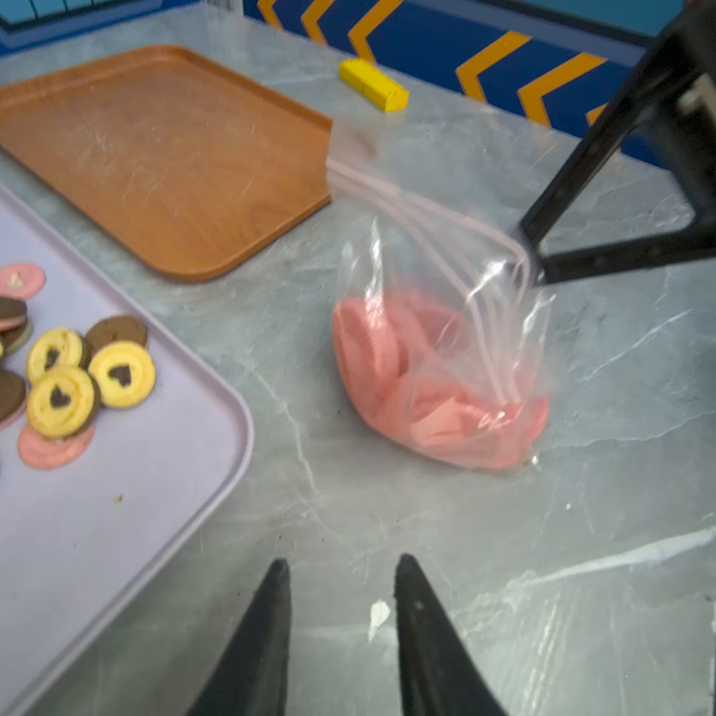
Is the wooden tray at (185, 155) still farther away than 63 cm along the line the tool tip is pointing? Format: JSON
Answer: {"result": false}
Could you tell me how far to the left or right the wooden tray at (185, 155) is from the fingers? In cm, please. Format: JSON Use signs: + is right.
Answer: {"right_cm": -13.3}
